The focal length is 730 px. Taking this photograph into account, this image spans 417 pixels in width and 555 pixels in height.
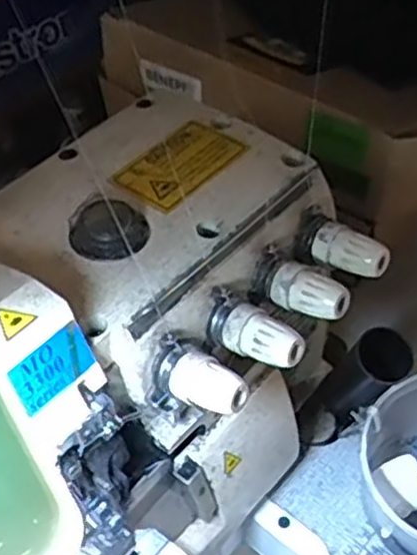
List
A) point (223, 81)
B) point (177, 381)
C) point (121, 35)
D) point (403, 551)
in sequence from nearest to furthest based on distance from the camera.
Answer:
point (177, 381) → point (403, 551) → point (223, 81) → point (121, 35)

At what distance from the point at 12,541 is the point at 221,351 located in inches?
7.65

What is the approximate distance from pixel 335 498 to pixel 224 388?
186 millimetres

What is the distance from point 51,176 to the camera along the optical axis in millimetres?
371

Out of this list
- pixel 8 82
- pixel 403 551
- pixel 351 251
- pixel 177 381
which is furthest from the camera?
pixel 8 82

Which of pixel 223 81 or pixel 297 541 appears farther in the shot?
pixel 223 81

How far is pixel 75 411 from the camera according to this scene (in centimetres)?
29.1

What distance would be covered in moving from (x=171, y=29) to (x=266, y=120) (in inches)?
5.80

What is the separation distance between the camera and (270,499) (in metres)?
0.45

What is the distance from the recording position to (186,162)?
0.37 metres

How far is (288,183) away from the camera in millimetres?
352

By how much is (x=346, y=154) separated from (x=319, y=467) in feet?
0.68

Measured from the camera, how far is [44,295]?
0.907 ft

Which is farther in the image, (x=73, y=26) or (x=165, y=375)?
(x=73, y=26)

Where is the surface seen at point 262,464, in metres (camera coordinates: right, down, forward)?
(0.031, 0.107, 0.410)

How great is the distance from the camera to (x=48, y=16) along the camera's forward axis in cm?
65.2

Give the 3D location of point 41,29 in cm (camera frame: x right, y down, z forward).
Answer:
(-13.9, -20.7, 65.2)

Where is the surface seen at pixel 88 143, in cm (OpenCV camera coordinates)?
(-6.1, -6.8, 38.9)

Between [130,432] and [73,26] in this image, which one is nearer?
[130,432]

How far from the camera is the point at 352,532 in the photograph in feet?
1.43

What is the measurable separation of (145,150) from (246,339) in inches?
4.49

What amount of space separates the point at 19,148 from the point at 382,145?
0.31 m

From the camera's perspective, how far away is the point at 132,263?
12.75 inches
